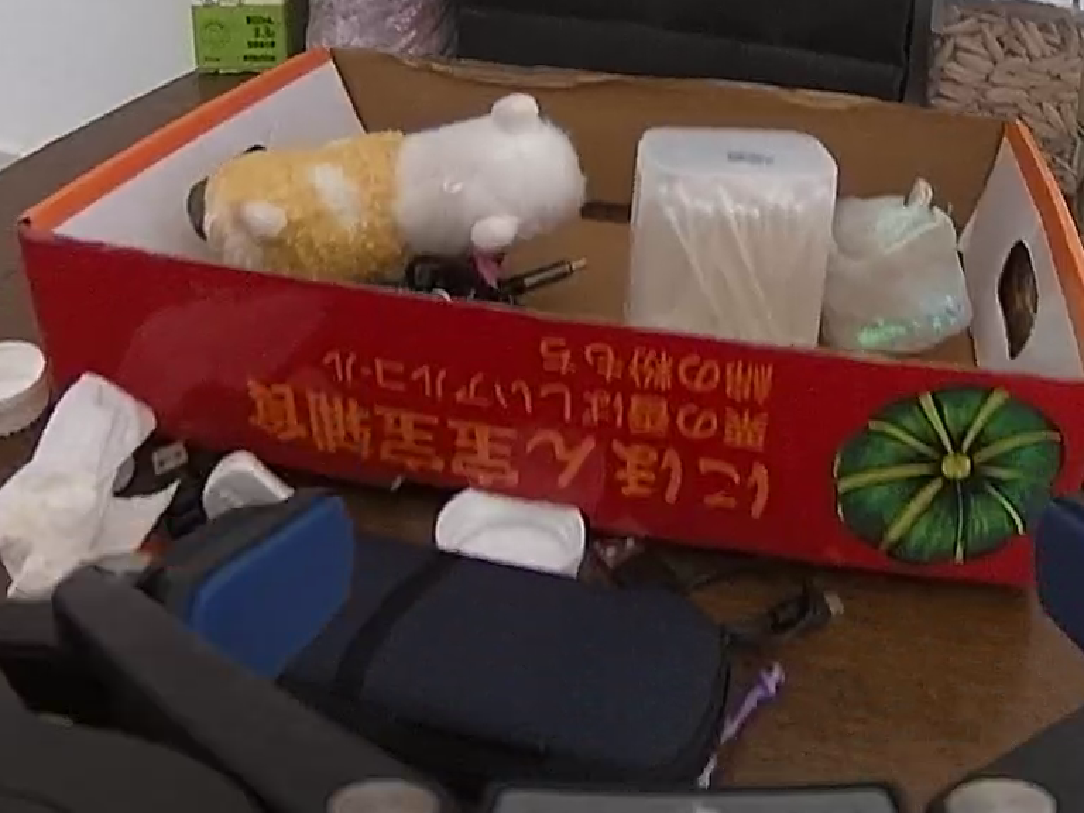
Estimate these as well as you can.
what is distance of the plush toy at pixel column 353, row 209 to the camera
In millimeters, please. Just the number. 348
